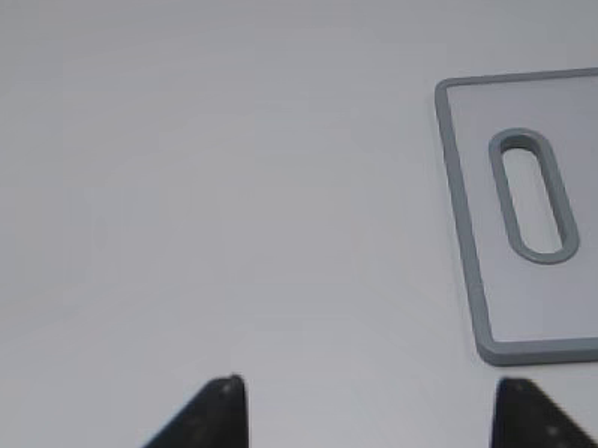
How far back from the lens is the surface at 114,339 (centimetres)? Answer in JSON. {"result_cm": 41.2}
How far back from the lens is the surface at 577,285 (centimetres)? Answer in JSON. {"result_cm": 39.1}
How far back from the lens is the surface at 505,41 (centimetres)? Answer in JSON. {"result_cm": 54.6}
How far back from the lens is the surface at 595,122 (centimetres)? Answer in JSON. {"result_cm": 47.1}
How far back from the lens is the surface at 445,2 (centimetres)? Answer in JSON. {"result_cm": 58.5}
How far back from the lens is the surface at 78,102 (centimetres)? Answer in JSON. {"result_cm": 55.1}
